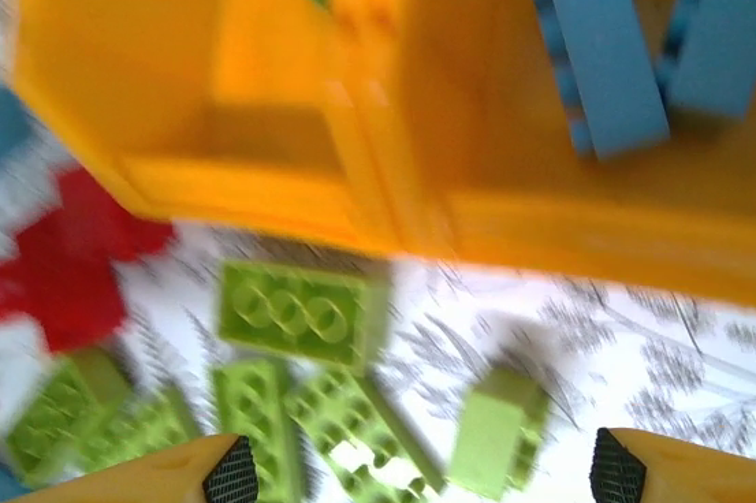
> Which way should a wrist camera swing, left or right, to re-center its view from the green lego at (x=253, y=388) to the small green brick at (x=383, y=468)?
right
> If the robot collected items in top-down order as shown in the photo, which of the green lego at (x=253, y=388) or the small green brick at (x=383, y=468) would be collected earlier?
the green lego
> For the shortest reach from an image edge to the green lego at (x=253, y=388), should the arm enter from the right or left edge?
left
